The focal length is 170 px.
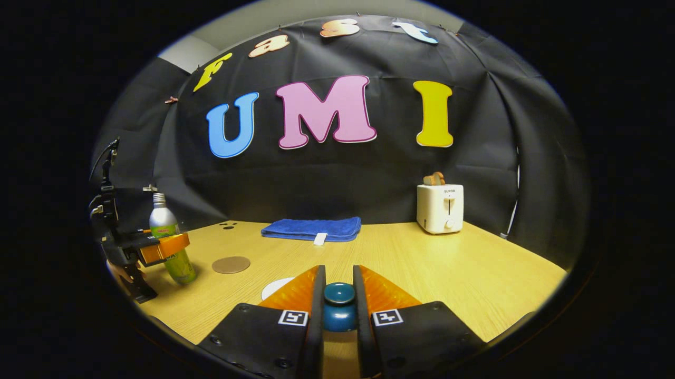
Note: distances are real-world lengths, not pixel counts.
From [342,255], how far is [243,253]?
0.915 feet

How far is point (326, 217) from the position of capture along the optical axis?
2.402ft

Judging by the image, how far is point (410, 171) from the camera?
0.63 m

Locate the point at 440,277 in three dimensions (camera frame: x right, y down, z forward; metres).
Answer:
(0.188, 0.175, 0.235)

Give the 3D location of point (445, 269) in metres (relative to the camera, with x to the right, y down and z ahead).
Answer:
(0.216, 0.173, 0.257)

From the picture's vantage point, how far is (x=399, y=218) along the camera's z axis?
696mm

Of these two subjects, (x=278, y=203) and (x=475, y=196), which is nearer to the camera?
(x=475, y=196)

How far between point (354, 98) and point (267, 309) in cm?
70.4

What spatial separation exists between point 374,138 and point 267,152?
1.482 feet

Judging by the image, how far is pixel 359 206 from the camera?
0.70 metres

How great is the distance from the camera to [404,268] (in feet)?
0.99

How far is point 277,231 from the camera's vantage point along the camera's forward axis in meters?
0.60

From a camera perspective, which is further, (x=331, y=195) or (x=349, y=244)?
(x=331, y=195)

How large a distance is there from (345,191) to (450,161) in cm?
47.1

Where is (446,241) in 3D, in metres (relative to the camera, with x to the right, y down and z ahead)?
(0.319, 0.157, 0.404)

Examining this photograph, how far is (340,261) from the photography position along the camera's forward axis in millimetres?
371

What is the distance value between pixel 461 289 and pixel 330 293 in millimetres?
245

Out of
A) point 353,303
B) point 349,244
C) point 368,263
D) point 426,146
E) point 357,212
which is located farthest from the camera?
point 357,212

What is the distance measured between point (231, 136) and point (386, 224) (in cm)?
85.2

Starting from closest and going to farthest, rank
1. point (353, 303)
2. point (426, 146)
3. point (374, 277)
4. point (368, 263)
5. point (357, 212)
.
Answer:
1. point (353, 303)
2. point (374, 277)
3. point (368, 263)
4. point (426, 146)
5. point (357, 212)

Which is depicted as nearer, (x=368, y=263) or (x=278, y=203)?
(x=368, y=263)

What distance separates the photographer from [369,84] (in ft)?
1.74

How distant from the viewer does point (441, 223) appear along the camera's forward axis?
1.491 ft
